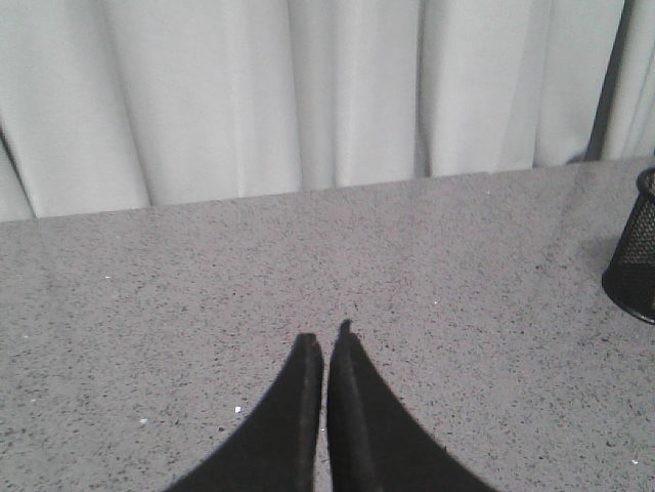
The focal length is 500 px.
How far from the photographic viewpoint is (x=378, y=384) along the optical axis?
0.09 meters

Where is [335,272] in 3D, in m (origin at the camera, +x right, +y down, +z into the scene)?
(0.006, 0.042, 0.430)

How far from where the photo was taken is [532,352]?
359mm

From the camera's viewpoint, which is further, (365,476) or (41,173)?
(41,173)

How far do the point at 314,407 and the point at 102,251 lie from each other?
408mm

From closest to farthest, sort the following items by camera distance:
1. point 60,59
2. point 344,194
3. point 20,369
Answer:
1. point 20,369
2. point 60,59
3. point 344,194

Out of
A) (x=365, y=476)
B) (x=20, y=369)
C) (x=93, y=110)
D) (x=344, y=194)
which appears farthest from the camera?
(x=344, y=194)

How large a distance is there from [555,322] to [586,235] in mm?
141

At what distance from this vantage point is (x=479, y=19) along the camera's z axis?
49.2 cm

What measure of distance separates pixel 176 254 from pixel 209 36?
0.20 metres

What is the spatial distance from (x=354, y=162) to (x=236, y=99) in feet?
0.49

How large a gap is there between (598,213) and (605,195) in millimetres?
46

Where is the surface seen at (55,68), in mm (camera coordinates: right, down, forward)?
(-225, -128, 418)

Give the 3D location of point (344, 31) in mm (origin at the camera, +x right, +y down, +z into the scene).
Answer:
(15, -183, 480)

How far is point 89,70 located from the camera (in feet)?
1.41

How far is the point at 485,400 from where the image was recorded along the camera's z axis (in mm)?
323

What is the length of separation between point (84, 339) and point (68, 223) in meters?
0.16

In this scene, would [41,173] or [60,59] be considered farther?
[41,173]

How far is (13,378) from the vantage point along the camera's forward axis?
1.081ft

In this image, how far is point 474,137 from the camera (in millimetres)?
564

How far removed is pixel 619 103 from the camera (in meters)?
0.61

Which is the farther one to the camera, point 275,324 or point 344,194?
point 344,194

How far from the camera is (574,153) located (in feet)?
2.14
